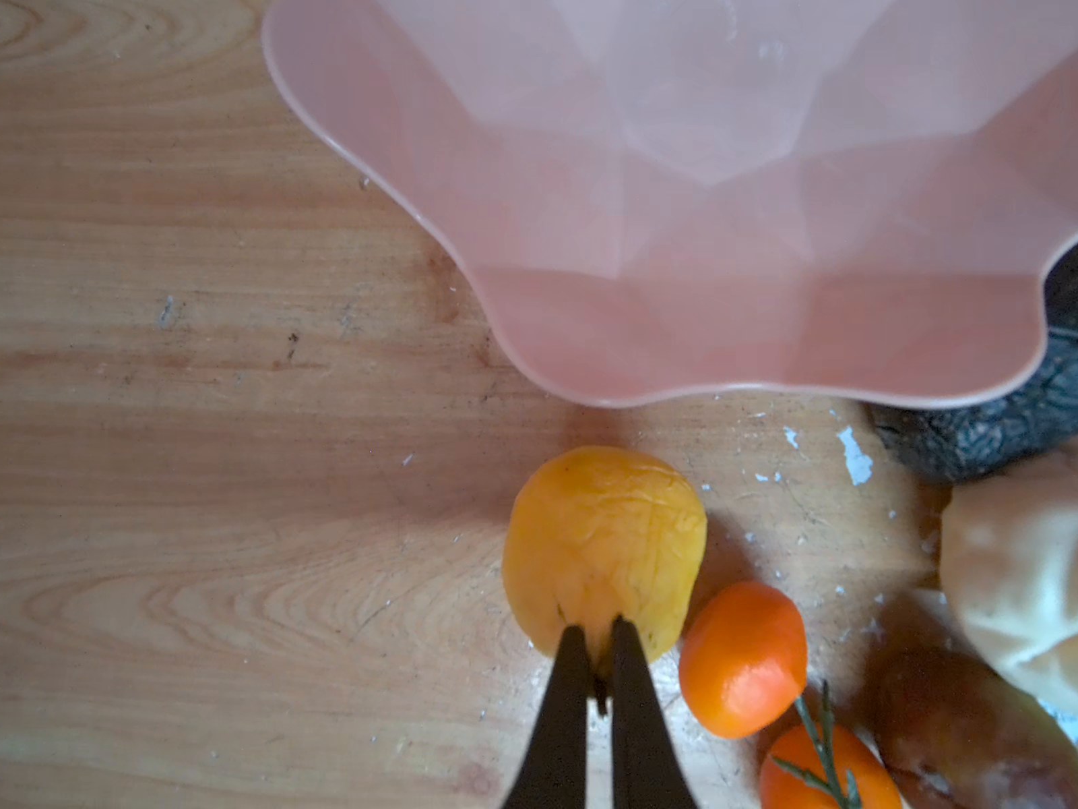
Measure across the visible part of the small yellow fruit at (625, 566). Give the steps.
Actual span: about 4.5 cm
Edges: (508, 532), (692, 586)
Span in the image = sqrt((692 - 508)^2 + (586 - 532)^2) = 192 px
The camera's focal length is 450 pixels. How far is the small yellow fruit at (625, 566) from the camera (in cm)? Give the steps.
Distance from the camera = focal length * actual span / span in the image = 450 * 4.5 / 192 = 10.5 cm
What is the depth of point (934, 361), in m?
0.105
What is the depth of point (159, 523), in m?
0.165
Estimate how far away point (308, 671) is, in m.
0.163
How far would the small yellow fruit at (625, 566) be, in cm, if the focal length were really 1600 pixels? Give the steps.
Distance from the camera = focal length * actual span / span in the image = 1600 * 4.5 / 192 = 37.5 cm
